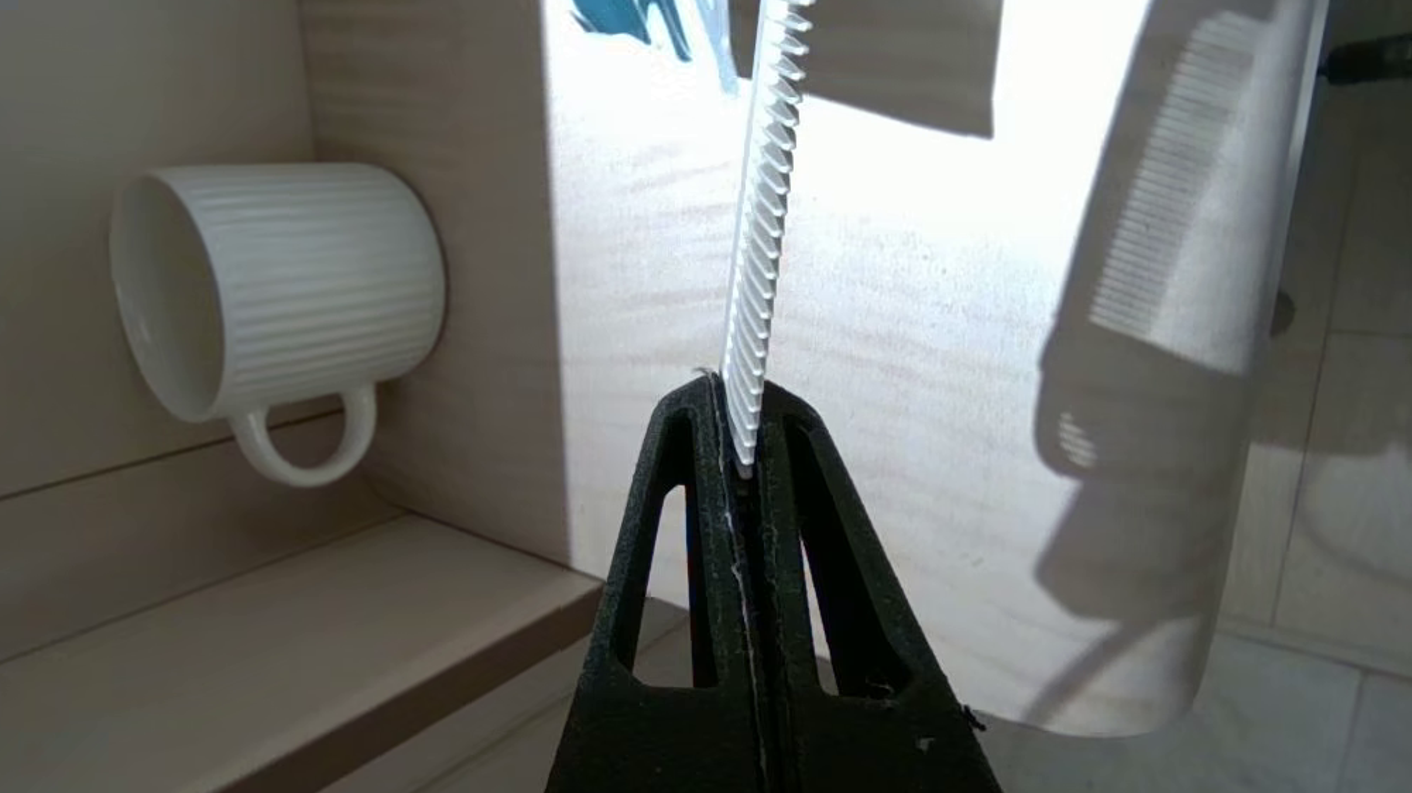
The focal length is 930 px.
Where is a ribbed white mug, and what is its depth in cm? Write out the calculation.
Pixel: (277, 260)
Opposite edges: (274, 165), (282, 482)
Apparent span = sqrt((282 - 274)**2 + (482 - 165)**2) = 317 px
Actual span ~ 11.9 cm
Depth = focal length * actual span / apparent span = 930 * 11.9 / 317 = 34.9 cm
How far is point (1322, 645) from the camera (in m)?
0.86
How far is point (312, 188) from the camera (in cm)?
34.3
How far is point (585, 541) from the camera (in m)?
0.36
